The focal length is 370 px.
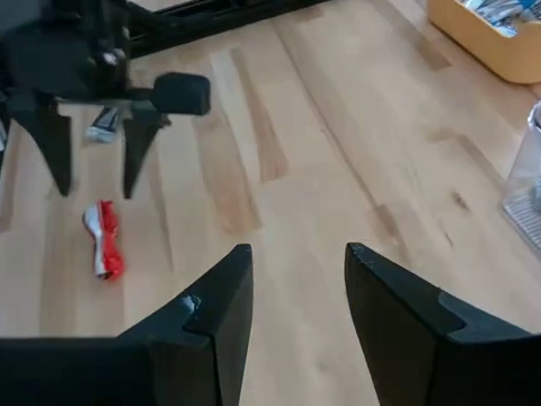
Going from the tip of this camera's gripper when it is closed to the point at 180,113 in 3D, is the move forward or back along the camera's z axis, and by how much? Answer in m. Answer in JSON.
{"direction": "forward", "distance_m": 0.176}

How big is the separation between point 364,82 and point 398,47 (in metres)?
0.075

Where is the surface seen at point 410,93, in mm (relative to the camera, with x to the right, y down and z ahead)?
(154, -121, 400)

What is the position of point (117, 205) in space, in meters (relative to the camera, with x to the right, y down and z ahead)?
(-0.155, 0.003, 0.375)

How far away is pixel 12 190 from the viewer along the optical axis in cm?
40.9

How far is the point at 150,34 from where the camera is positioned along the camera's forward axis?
50.1 cm

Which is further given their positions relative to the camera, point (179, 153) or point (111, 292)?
point (179, 153)

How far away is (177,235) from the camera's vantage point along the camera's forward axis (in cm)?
34.4

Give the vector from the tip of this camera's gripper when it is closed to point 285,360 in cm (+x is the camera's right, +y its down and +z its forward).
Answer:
(0.0, 9.8, 16.1)

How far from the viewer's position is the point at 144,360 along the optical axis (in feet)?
0.116

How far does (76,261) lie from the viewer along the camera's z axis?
345 millimetres

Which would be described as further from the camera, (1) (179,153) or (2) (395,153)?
(1) (179,153)

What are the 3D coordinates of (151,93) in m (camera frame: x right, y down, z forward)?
(-0.092, -0.085, 0.284)

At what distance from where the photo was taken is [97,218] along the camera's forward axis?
33.7cm

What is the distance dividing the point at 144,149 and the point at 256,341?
18.0 cm

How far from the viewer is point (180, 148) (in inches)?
15.95

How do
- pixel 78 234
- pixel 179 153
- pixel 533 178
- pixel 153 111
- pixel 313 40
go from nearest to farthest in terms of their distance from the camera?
pixel 153 111 → pixel 533 178 → pixel 78 234 → pixel 179 153 → pixel 313 40

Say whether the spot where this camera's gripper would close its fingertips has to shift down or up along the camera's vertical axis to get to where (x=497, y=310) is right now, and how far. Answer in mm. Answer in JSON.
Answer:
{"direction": "down", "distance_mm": 61}

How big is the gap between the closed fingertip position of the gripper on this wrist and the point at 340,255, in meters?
0.207

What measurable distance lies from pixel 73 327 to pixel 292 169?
0.239m

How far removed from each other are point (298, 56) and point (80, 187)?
11.82 inches

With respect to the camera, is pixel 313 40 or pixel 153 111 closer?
pixel 153 111

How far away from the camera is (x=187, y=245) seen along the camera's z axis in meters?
0.336

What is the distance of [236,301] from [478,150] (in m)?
0.348

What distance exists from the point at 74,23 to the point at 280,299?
0.843 feet

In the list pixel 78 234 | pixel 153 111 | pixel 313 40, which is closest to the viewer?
pixel 153 111

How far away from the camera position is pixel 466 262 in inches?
11.39
